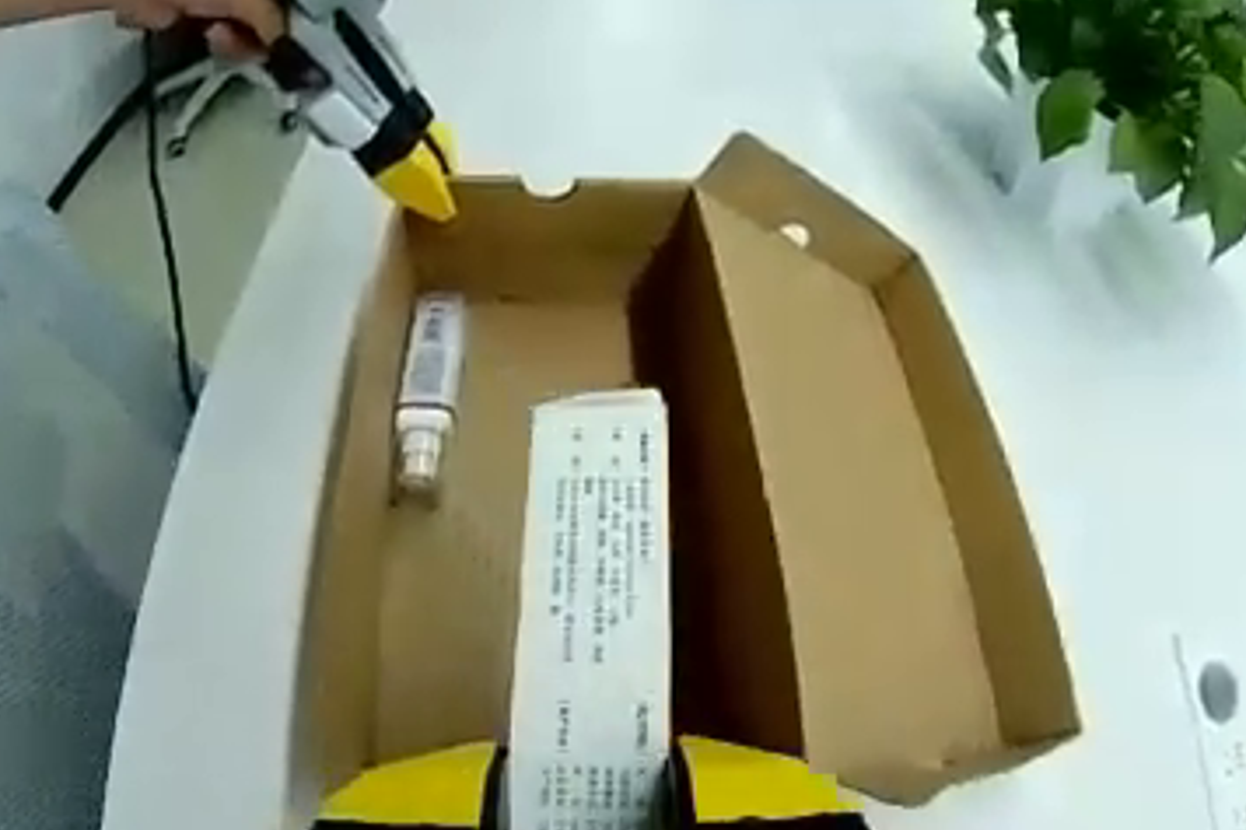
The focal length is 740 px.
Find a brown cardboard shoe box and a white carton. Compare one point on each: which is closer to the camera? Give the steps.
Brown cardboard shoe box: pixel (859, 604), depth ≈ 26.5 cm
White carton: pixel (589, 719), depth ≈ 11.8 cm
Comparison: 11.8 < 26.5
Closer: white carton
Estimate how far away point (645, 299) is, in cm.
42.6
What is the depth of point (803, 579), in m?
0.249
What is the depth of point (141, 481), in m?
0.345
